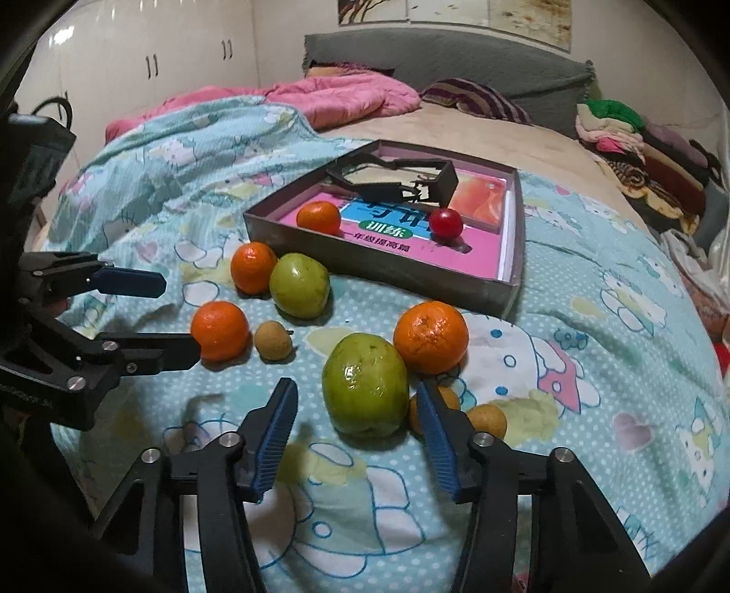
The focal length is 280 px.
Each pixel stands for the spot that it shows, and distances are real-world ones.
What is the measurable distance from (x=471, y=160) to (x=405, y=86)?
112.1 centimetres

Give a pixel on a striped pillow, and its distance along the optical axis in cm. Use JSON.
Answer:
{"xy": [475, 98], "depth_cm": 101.9}

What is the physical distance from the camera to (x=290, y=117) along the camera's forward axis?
0.484 metres

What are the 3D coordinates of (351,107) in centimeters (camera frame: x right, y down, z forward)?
(-2.6, -59.1, 65.8)

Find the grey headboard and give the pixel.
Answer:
[456,55]

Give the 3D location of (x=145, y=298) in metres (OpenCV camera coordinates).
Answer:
(-0.174, -0.011, 0.181)

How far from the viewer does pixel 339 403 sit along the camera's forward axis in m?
0.121

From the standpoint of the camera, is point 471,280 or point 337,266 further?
point 337,266

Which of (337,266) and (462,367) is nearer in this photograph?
(462,367)

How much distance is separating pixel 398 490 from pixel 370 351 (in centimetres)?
6.7

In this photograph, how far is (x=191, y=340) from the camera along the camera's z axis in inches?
4.69

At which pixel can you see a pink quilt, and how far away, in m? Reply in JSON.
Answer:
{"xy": [347, 98], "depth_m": 0.675}

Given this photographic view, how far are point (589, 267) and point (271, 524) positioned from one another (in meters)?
0.326

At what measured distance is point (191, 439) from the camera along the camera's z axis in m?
0.116

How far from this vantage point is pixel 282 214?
0.270 meters

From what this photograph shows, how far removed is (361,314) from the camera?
18.5cm

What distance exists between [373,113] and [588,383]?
97.6cm

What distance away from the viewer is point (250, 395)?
0.466 feet

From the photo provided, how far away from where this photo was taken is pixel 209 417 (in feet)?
0.396

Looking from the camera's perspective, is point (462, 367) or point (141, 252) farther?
point (141, 252)
